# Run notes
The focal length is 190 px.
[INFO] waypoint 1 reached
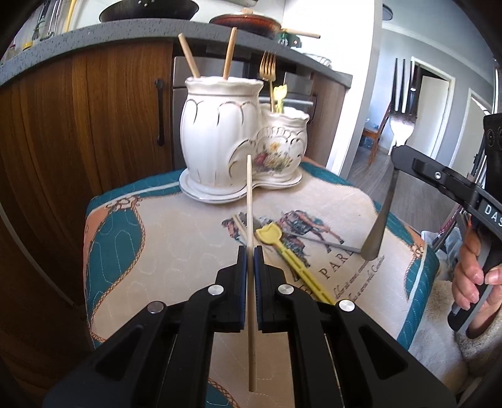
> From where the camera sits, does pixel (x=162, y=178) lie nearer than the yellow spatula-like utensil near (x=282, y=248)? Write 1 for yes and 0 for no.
0
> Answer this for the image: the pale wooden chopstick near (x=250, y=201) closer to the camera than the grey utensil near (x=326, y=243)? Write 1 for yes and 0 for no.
1
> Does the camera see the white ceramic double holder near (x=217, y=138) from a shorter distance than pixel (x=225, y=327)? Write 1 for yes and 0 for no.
0
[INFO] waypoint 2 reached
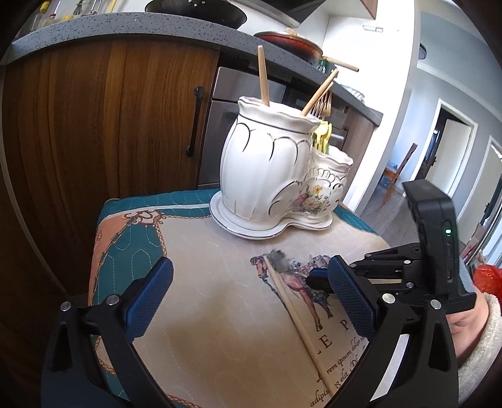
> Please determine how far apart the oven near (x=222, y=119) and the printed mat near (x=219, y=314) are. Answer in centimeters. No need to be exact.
Approximately 38 cm.
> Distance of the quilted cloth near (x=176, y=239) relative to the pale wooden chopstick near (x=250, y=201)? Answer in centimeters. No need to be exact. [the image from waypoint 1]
~9 cm
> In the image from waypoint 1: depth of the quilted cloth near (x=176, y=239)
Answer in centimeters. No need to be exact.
It's 19 cm away.
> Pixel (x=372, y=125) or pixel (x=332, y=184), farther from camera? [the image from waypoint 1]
Pixel (x=372, y=125) is the more distant one.
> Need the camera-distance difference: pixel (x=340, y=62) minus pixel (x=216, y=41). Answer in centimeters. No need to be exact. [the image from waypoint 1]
51 cm more distance.
